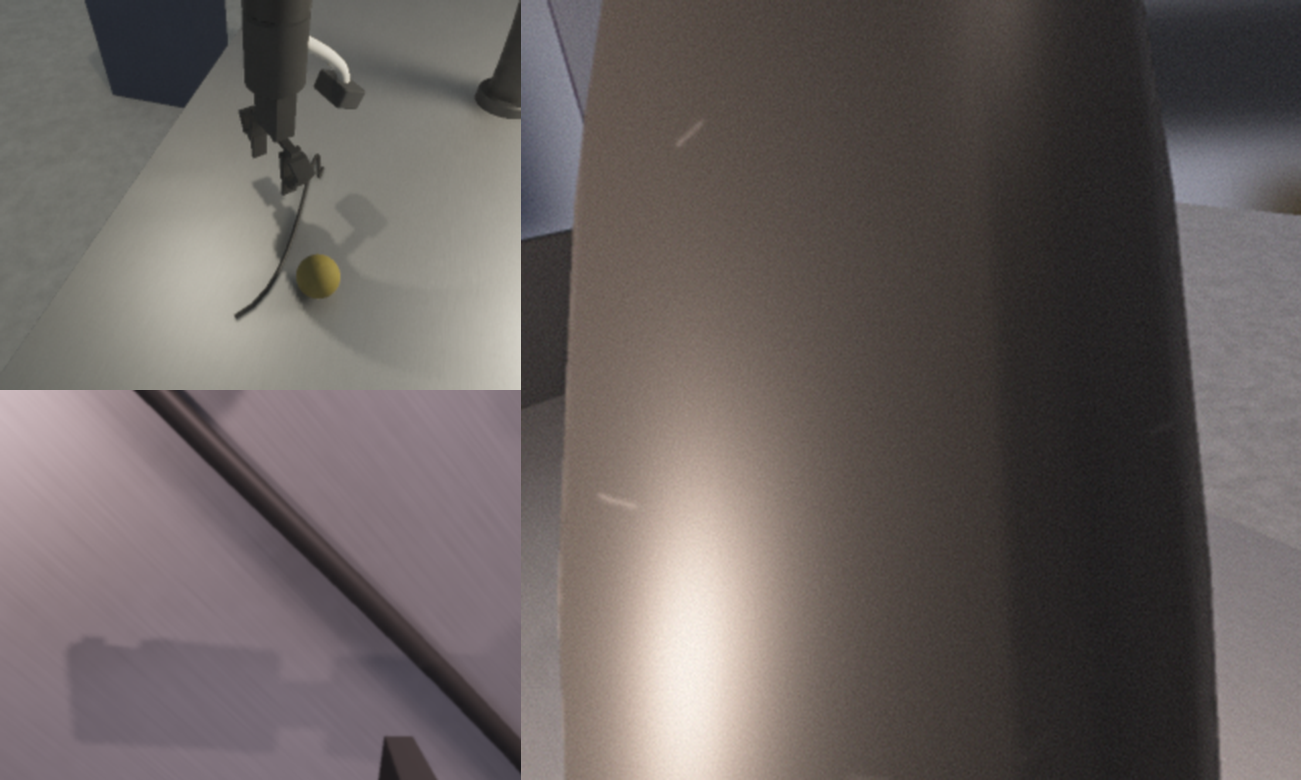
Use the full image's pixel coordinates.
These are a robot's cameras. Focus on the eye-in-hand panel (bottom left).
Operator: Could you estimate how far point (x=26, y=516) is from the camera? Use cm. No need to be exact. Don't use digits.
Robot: thirteen centimetres
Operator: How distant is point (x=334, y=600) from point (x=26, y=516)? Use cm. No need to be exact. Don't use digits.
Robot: seven centimetres
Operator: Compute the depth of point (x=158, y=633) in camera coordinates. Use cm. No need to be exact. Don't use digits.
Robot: fourteen centimetres
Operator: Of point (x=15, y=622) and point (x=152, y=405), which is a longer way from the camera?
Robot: point (x=15, y=622)
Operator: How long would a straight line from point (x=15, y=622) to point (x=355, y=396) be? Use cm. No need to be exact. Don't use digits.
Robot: nine centimetres
